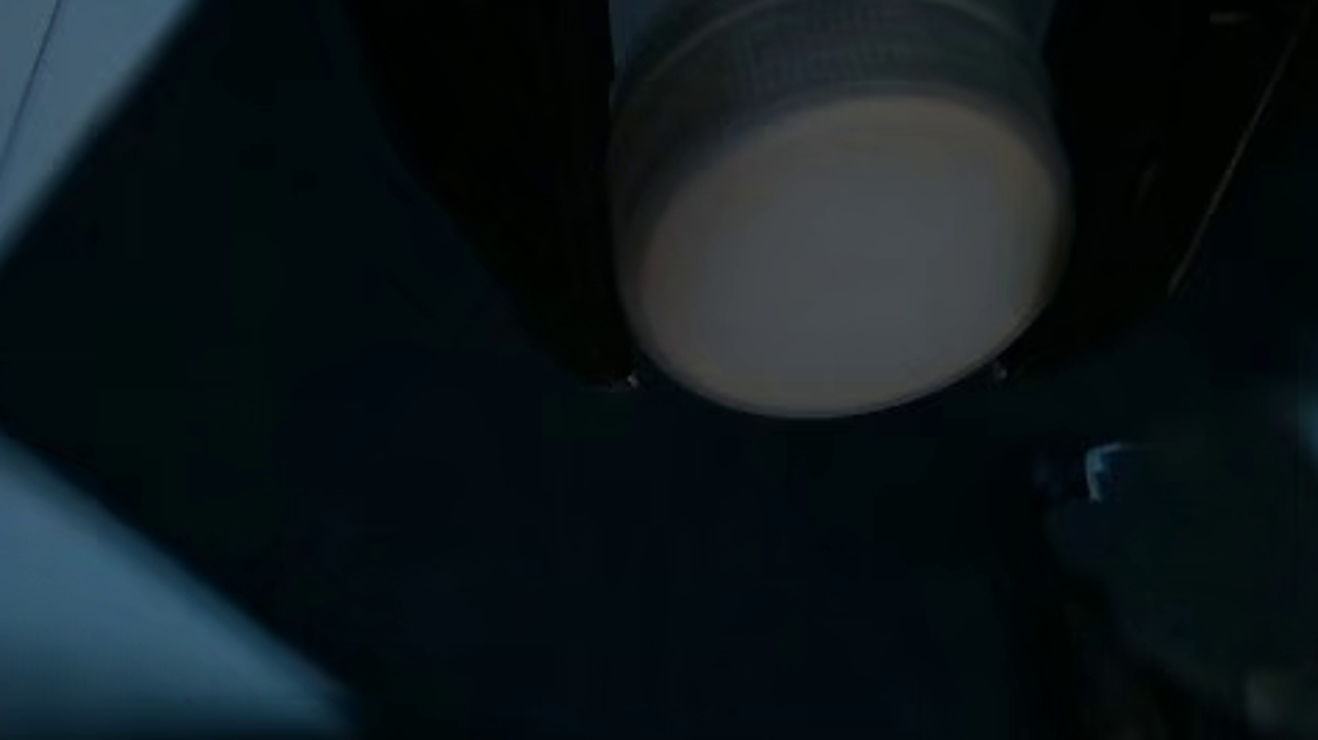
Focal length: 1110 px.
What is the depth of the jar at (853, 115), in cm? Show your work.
Actual span ~ 2.9 cm
Edges: (615, 115), (1049, 115)
Span in pixels = 1049 - 615 = 434 px
Distance from the camera = focal length * actual span / span in pixels = 1110 * 2.9 / 434 = 7.4 cm
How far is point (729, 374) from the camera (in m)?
0.086
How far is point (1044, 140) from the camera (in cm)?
7.3
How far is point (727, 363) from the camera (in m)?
0.084
